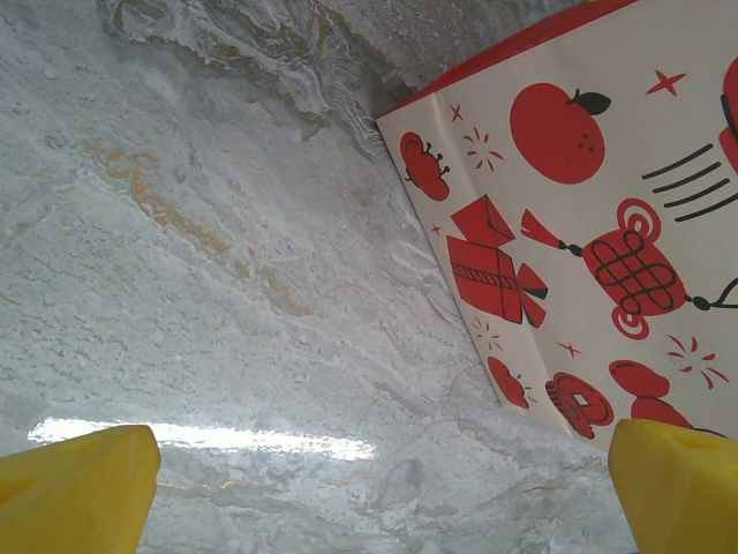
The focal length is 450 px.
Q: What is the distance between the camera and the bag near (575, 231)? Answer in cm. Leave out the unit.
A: 17.6
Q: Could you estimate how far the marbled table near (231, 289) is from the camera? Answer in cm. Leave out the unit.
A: 21.9
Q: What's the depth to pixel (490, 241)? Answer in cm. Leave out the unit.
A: 22.5
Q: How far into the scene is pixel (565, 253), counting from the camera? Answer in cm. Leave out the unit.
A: 18.6
